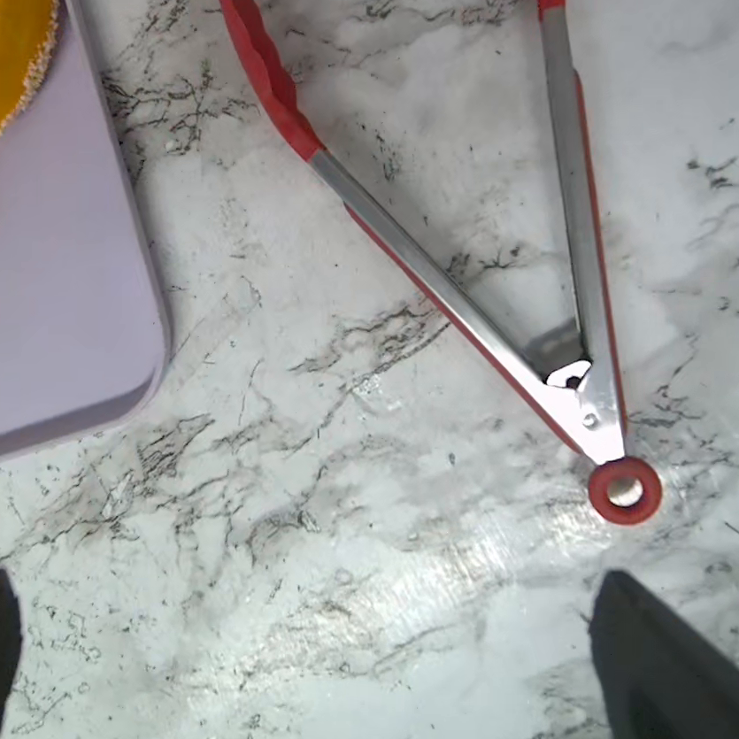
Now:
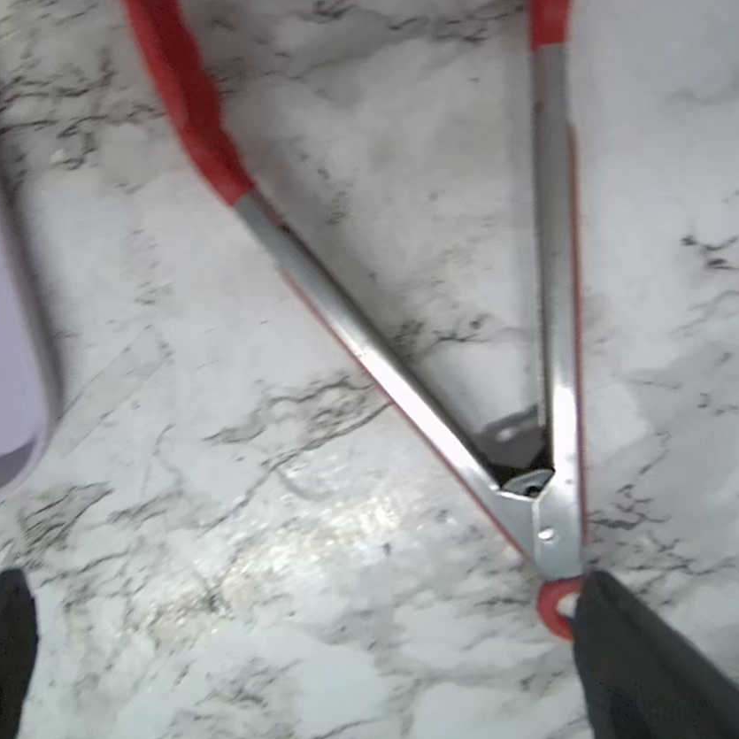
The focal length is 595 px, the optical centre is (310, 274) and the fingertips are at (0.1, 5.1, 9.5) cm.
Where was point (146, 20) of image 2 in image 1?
[240, 25]
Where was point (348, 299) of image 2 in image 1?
[408, 236]
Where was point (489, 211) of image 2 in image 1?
[518, 156]
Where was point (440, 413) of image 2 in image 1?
[492, 329]
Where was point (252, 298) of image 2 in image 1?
[326, 246]
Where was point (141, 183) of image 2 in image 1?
[234, 161]
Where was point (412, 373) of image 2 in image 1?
[466, 297]
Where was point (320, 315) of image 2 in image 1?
[387, 250]
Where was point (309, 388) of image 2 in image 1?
[376, 319]
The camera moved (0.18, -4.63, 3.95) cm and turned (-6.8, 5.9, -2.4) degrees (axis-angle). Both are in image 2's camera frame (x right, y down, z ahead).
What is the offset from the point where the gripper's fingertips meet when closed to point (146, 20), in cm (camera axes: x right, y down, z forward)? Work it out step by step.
Match in image 1: (240, 25)
Lens distortion: small, but non-square pixels can throw off triangulation
Depth ≈ 16.1 cm
Right of the camera ≈ -4.4 cm
Down from the camera ≈ -6.4 cm
Offset = (right, down, depth) - fingertips = (-4.4, -6.4, 16.1) - (0.1, 5.1, 9.5) = (-4.5, -11.5, 6.6) cm
Between the fingers? no
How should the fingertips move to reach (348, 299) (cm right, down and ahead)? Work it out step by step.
Match in image 1: (408, 236)
Lens distortion: small
Without the rotation = (408, 236) rotated by (6.8, -5.9, 2.4) degrees = (350, 168)
Parallax in y = 168 - 299 = -131 px
Pixels from centre = 168 - 274 = -106 px
Depth = (focal length * move down - pixels from centre * move ahead) / parallax = (595 * (-4.63) - (-106) * 3.95) / (-131) = (-2754.85 - (-418.7)) / (-131) = -2336.15 / (-131) = 17.8 cm
Right of the camera = (x - centre x) * depth / focal length = (348 - 310) * 17.8 / 595 = 1.1 cm
Down from the camera = (y - centre y) * depth / focal length = (299 - 274) * 17.8 / 595 = 0.7 cm
Offset = (right, down, depth) - fingertips = (1.1, 0.7, 17.8) - (0.1, 5.1, 9.5) = (1.0, -4.4, 8.3) cm
Between the fingers? no
